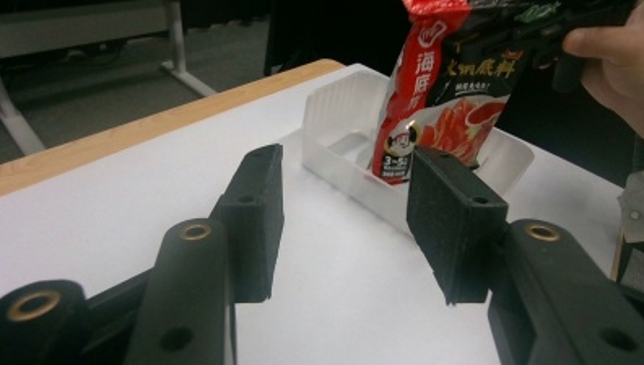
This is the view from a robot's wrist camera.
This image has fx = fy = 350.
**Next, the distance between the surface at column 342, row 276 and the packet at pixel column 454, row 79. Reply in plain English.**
Looks like 0.218m.

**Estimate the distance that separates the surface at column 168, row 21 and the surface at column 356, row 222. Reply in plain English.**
About 1.743m, straight-line.

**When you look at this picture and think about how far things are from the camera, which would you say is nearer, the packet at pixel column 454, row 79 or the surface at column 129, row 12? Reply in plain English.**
The packet at pixel column 454, row 79 is nearer the lens.

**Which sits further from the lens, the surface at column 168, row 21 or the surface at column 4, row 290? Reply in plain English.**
The surface at column 168, row 21 is farther.

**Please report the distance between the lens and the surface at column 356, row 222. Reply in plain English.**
It's roughly 0.391m from the lens.

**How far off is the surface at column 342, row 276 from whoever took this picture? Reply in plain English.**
It's about 0.336m away.

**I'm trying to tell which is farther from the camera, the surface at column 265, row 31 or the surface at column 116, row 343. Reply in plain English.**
Looks like the surface at column 265, row 31.

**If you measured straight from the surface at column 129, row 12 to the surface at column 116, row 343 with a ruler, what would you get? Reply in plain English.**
It comes to 1.910m.

